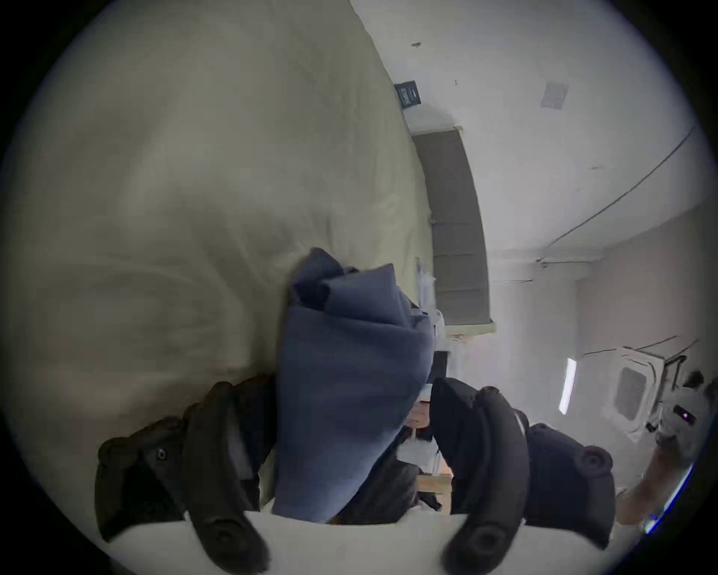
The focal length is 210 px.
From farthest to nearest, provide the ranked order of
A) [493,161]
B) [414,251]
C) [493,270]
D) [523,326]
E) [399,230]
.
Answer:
[493,270], [523,326], [493,161], [414,251], [399,230]

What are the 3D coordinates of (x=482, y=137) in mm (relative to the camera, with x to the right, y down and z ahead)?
(837, -1027, 1052)

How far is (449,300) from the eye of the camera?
0.924 m

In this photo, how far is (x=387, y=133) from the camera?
1.218 feet

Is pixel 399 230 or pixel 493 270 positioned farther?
pixel 493 270

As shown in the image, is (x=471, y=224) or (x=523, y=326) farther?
(x=523, y=326)

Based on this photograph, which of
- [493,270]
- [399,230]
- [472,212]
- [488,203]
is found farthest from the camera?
[493,270]

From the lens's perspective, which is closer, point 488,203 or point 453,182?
point 453,182

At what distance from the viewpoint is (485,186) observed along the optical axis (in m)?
1.652

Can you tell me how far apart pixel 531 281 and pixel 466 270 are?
14.107ft

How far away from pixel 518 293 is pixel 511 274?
1.531ft

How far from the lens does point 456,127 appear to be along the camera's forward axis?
95.8 centimetres

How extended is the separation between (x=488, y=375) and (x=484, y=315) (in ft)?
12.284

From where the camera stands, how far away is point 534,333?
3.414m

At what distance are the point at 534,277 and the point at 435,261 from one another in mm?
4472

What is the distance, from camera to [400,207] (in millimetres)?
431

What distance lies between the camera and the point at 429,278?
858mm

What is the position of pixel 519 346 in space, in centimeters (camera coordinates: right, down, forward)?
(331.1, 120.9, 347.2)

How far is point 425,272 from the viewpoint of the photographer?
0.813 m

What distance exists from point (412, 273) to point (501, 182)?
1.807 m

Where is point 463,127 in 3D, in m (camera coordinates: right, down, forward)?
(0.666, -1.028, 0.994)

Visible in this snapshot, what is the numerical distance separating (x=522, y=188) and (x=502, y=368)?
350.6 centimetres

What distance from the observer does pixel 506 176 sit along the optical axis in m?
1.435
